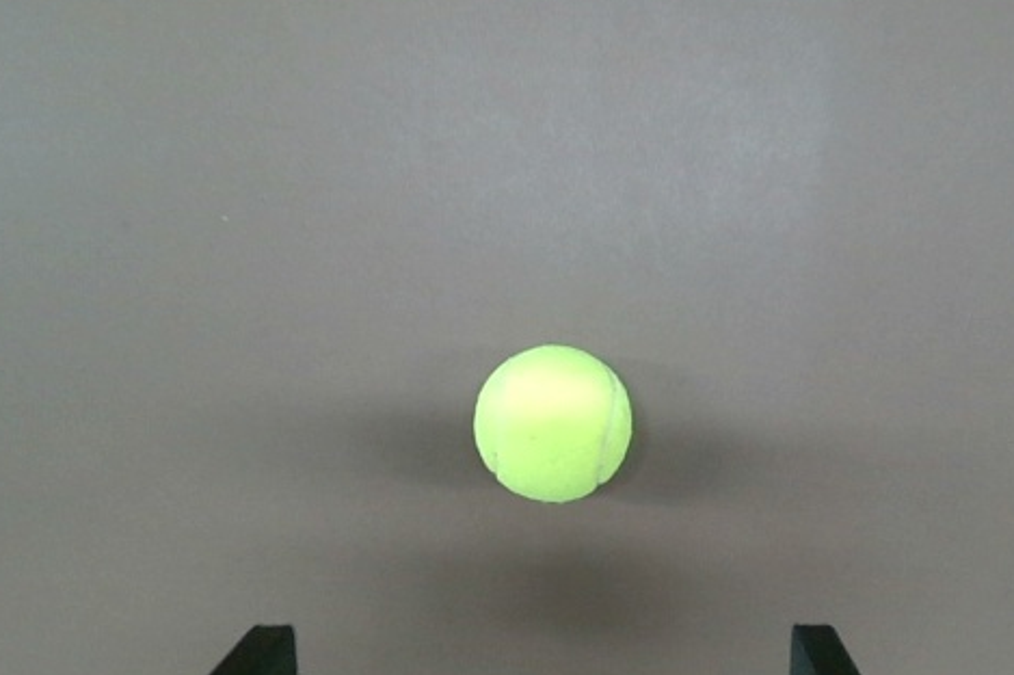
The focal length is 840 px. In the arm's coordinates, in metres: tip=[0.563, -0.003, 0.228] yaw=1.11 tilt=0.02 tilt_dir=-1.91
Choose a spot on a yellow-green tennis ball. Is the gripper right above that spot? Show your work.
Yellow-green tennis ball: pixel (552, 422)
Going straight down, the gripper lands at: (582, 437)
Gap right in the picture ≈ -0.012 m
Gap up in the picture ≈ 0.006 m
Picture right, in the arm's axes = (cos(yaw), sin(yaw)) = (cos(1.11), sin(1.11)) = (0.445, 0.896)
Picture up, in the arm's axes = (-sin(yaw), cos(yaw)) = (-0.896, 0.445)
Move = gap right · picture right + gap up · picture up = -0.012 · (0.445, 0.896) + 0.006 · (-0.896, 0.445) = (-0.011, -0.008) m
Goal = tip + move = (0.563, -0.003) + (-0.011, -0.008) = (0.552, -0.011) m
Length of the move = √((-0.011)² + (-0.008)²) = 0.014 m
Lined up (within 0.02 m)? 0.014 < 0.02, so yes
